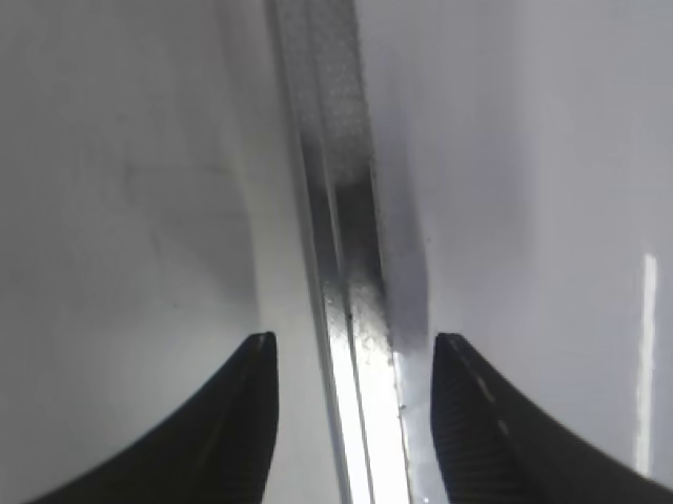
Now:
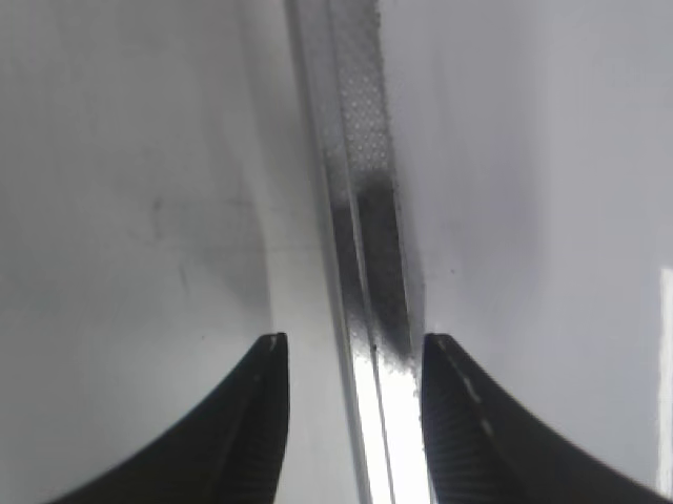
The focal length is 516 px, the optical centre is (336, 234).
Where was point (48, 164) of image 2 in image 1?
[20, 128]
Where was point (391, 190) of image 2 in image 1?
[367, 157]
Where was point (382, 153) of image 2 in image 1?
[358, 122]
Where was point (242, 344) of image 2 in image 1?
[219, 312]
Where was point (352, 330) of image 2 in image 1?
[327, 297]
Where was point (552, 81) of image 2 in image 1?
[526, 48]
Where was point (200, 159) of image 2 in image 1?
[174, 124]
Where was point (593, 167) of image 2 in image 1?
[566, 136]
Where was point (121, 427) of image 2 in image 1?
[98, 395]
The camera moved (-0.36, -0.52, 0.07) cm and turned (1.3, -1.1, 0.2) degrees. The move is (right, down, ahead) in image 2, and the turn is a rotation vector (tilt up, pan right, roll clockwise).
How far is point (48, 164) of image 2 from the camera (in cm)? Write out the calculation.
In image 1: (20, 128)
Lens distortion: small
Without the rotation = (20, 128) rotated by (-1.3, 1.1, -0.2) degrees = (34, 142)
Disparity in y = 142 − 164 = -22 px
Pixels from centre = 142 − 234 = -92 px
Depth = (focal length × move down − pixels from centre × move ahead) / disparity = (516 × (-0.52) − (-92) × 0.07) / (-22) = (-268.32 − (-6.44)) / (-22) = -261.88 / (-22) = 11.9 cm
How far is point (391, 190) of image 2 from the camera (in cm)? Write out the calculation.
In image 1: (367, 157)
Lens distortion: small
Without the rotation = (367, 157) rotated by (-1.3, 1.1, -0.2) degrees = (377, 169)
Disparity in y = 169 − 190 = -21 px
Pixels from centre = 169 − 234 = -65 px
Depth = (focal length × move down − pixels from centre × move ahead) / disparity = (516 × (-0.52) − (-65) × 0.07) / (-21) = (-268.32 − (-4.55)) / (-21) = -263.77 / (-21) = 12.6 cm
